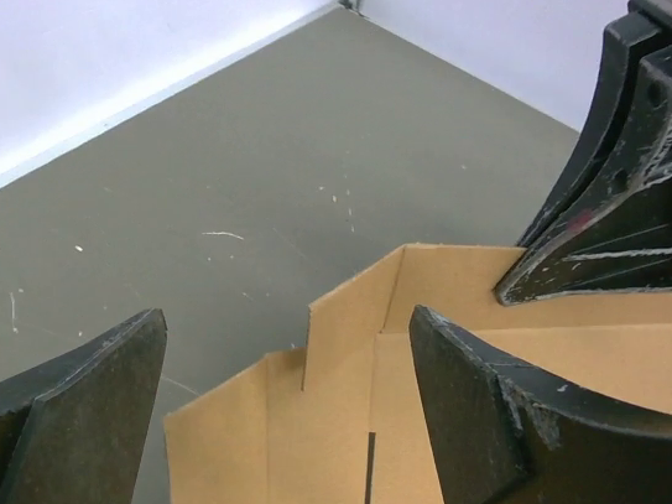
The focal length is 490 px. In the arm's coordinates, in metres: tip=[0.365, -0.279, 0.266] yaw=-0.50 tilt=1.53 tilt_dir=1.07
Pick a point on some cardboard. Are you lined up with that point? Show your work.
Cardboard: at (305, 456)
Going straight down, the gripper lands at: (274, 431)
Gap right in the picture ≈ 0.017 m
Gap up in the picture ≈ -0.004 m
Picture right, in the arm's axes = (cos(yaw), sin(yaw)) = (cos(-0.50), sin(-0.50)) = (0.878, -0.479)
Picture up, in the arm's axes = (-sin(yaw), cos(yaw)) = (0.479, 0.878)
Move = gap right × picture right + gap up × picture up = 0.017 × (0.878, -0.479) + (-0.004) × (0.479, 0.878) = (0.013, -0.012) m
New position = tip + move = (0.365, -0.279) + (0.013, -0.012) = (0.378, -0.291) m
Distance to move = √(0.013² + (-0.012)²) = 0.018 m
Lined up (within 0.02 m)? 0.018 < 0.02, so yes
